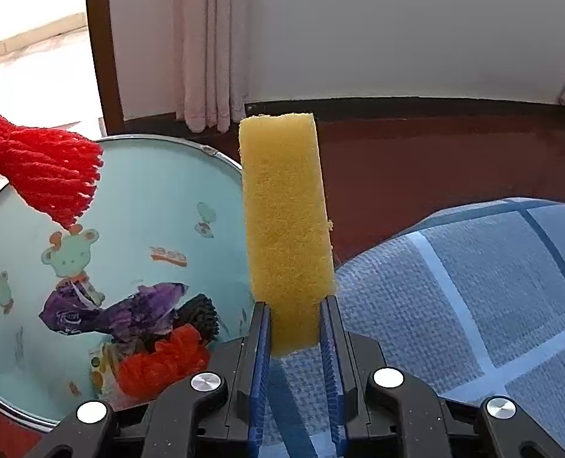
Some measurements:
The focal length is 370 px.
> Please report the distance between the lens and the purple wrapper at (x=113, y=314). (in cm) A rough figure will do. Write numbers in words.
Thirty-two centimetres
> Please report the distance between the lens and the point at (x=165, y=283). (in cm) A rough figure will do. Write numbers in words.
Thirty-seven centimetres
> Please report the distance between the lens and the upright yellow sponge at (x=286, y=219). (in cm) A rough figure will do. Write numbers in words.
Thirteen centimetres
> Please report the distance between the lens and the blue checked blanket at (x=506, y=292). (in cm) A rough figure will do. Write numbers in words.
Nineteen centimetres
